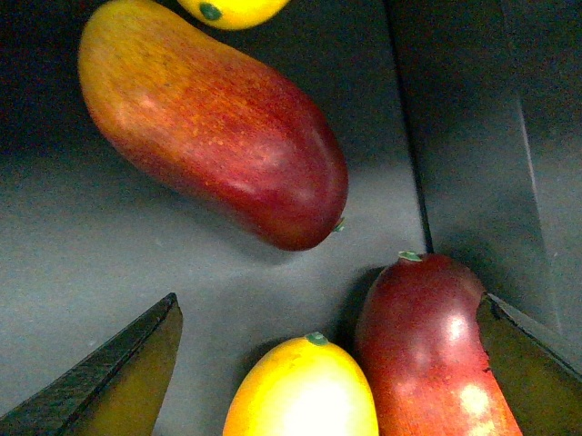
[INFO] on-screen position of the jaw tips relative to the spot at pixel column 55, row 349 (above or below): above
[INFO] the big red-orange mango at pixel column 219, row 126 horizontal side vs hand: left
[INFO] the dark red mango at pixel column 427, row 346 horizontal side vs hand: right
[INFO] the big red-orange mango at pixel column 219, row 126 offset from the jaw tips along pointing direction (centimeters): 4
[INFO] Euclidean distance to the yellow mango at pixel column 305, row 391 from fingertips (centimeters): 4
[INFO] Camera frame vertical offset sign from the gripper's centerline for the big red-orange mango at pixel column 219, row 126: up
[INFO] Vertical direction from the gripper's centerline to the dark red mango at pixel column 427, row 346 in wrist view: down
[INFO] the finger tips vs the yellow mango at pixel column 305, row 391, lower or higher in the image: higher
